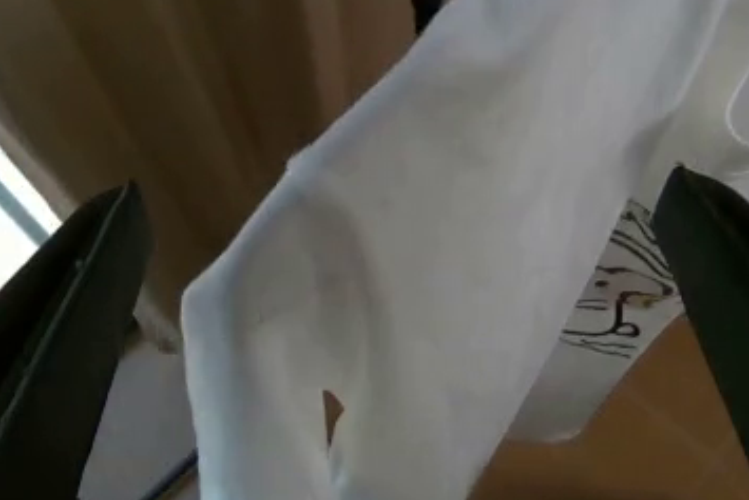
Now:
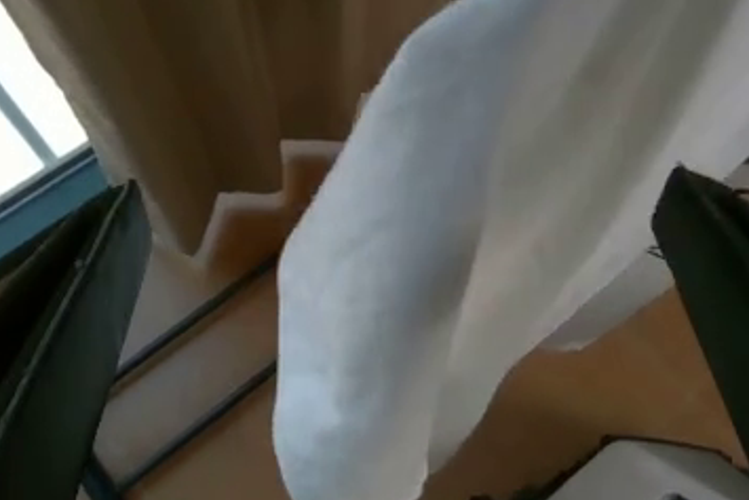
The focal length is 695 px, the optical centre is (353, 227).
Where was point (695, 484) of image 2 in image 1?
out of view
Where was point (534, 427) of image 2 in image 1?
out of view
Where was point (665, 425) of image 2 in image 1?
[692, 492]
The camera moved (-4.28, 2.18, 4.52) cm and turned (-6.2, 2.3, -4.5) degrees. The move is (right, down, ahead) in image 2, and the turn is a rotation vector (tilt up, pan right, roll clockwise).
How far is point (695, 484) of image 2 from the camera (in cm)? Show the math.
In image 1: out of view, so can't triangulate
Depth by eye ≈ 92.5 cm
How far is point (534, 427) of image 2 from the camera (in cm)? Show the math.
In image 1: out of view, so can't triangulate
Depth by eye ≈ 120.9 cm
